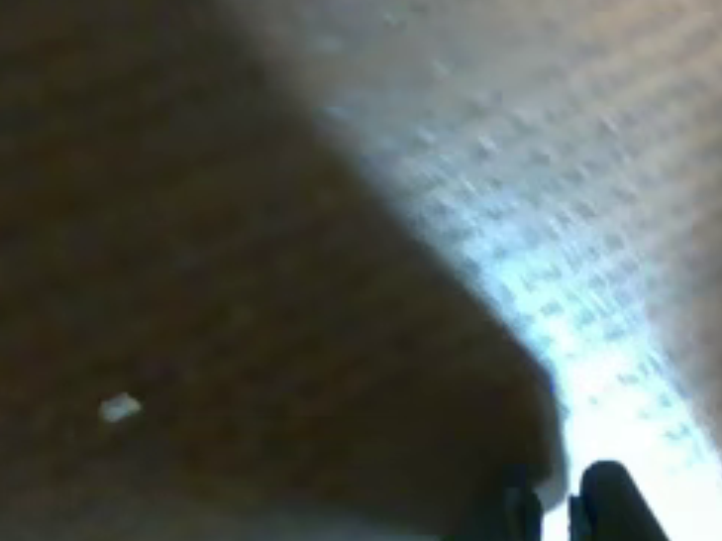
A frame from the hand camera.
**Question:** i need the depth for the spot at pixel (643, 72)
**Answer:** That's 8.7 centimetres.

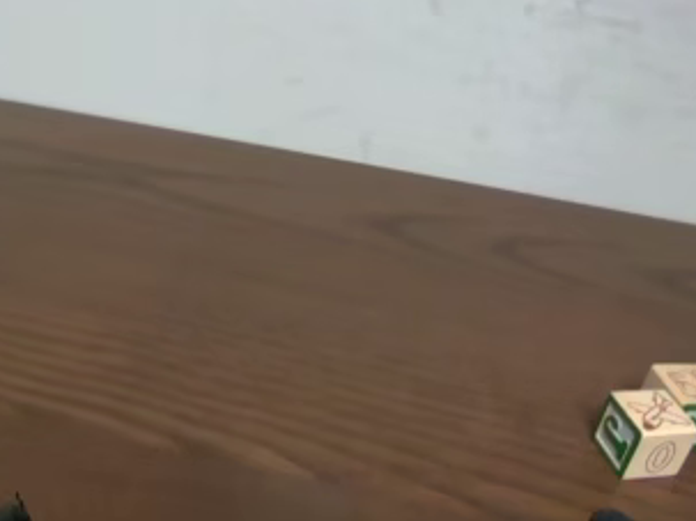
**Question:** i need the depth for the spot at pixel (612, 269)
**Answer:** That's 52.3 centimetres.

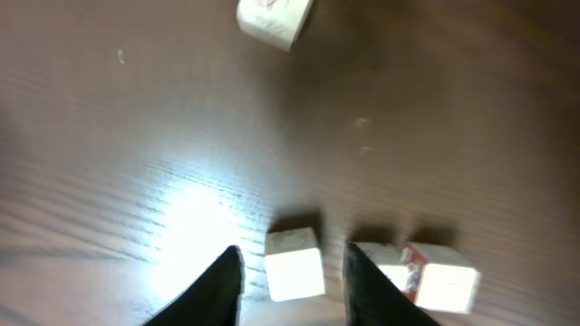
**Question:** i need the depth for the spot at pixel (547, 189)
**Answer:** That's 19.5 centimetres.

